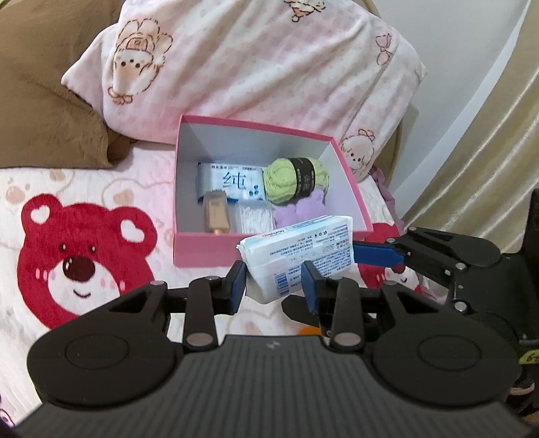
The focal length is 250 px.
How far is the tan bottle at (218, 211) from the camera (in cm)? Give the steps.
True size ≈ 3.7 cm
Edges: (204, 213), (228, 211)
Apparent size = √((228 − 204)² + (213 − 211)²) = 24 px
Depth = focal length × true size / apparent size = 250 × 3.7 / 24 = 38.5 cm
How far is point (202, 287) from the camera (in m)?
0.096
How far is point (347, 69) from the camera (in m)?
0.404
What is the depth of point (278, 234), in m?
0.160
